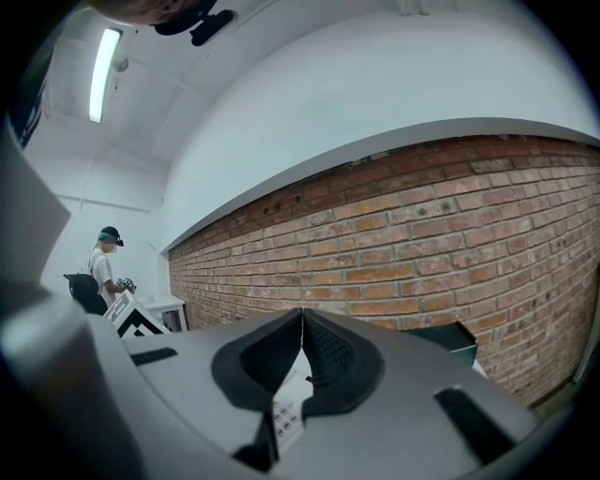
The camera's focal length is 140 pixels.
Please tell me the depth of the surface at <263, 156> as seen from the camera. Roughly is fine.
Looking through the camera, the surface at <263, 156> is about 56cm away.
How far from the surface at <307, 271> is the surface at <220, 178>? Roughly is fine.
Straight-line distance, the surface at <220, 178> to the surface at <307, 271>: 72cm.
For this image, determine the depth of the surface at <220, 178>. Roughly is fine.
The range from the camera to the surface at <220, 178> is 74cm.
Tell me how far it is between the surface at <209, 322> and the surface at <263, 156>. Roughly is fine.
The actual distance between the surface at <209, 322> and the surface at <263, 156> is close to 129cm.
How far off is the surface at <209, 322> from whoever took this picture? Roughly is fine.
The surface at <209, 322> is at a depth of 97cm.
